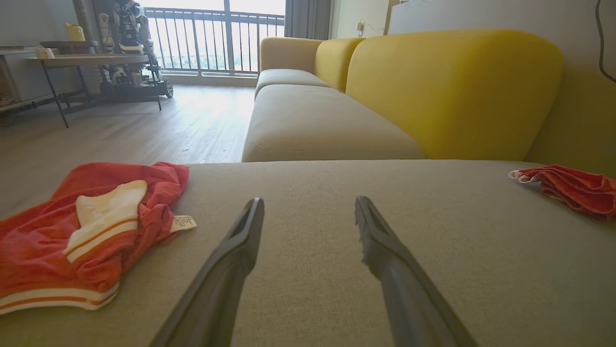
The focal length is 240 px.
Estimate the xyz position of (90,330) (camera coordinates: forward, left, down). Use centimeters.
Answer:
(18.4, 17.9, 13.6)

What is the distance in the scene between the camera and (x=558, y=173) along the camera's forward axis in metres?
0.375

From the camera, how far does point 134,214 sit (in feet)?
0.825

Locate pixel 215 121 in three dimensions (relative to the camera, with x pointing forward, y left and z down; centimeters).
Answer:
(195.7, 74.5, -37.8)

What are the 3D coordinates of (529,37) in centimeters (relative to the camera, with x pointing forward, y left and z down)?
(59.5, -60.0, -34.7)

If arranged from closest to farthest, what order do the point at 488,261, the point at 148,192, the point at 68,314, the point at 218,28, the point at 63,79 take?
the point at 68,314, the point at 488,261, the point at 148,192, the point at 63,79, the point at 218,28

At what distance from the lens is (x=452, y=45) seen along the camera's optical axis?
70.6 cm

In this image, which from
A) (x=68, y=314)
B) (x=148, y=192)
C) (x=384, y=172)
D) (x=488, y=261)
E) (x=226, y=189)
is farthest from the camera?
(x=384, y=172)

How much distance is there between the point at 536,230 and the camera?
312 millimetres

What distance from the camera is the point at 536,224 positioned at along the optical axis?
32.3 centimetres

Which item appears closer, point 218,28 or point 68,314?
point 68,314

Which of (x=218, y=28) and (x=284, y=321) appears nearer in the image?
(x=284, y=321)

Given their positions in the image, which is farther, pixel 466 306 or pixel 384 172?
pixel 384 172

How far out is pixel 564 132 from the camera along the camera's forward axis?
627mm

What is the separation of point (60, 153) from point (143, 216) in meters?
1.586

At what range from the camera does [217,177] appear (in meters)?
0.408

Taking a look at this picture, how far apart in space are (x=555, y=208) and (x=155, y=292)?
1.875 ft

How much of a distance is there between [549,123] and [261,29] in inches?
143.64

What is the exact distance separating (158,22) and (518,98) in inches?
164.38

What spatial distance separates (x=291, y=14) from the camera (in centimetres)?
327.9

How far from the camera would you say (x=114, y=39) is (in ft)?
7.192

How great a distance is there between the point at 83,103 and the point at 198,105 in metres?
1.029

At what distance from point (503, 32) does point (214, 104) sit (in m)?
2.382
